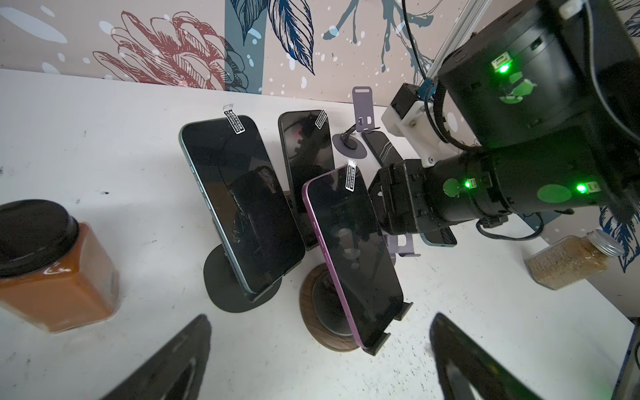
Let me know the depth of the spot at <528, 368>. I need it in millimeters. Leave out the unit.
295
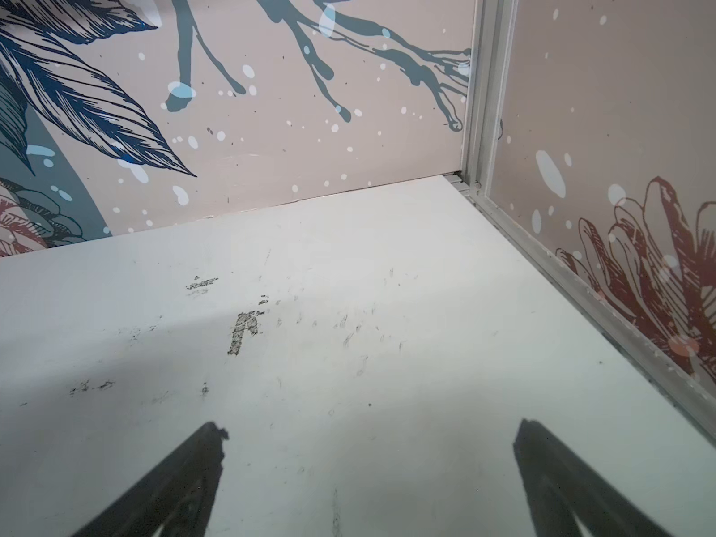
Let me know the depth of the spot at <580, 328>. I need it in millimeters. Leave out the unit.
234
